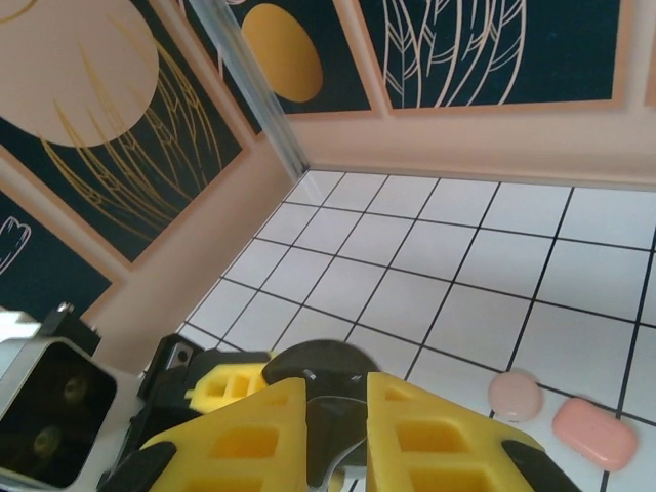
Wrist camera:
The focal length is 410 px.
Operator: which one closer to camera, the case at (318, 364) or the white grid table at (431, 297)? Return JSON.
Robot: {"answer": "case"}
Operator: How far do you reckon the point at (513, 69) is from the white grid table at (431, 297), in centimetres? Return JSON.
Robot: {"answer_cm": 31.6}
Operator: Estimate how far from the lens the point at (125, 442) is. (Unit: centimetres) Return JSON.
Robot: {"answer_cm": 17.2}
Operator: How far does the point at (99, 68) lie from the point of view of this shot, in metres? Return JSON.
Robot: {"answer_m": 0.596}
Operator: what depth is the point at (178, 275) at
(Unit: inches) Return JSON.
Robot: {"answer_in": 29.5}
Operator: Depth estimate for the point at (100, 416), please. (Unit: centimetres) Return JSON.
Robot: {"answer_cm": 15.2}
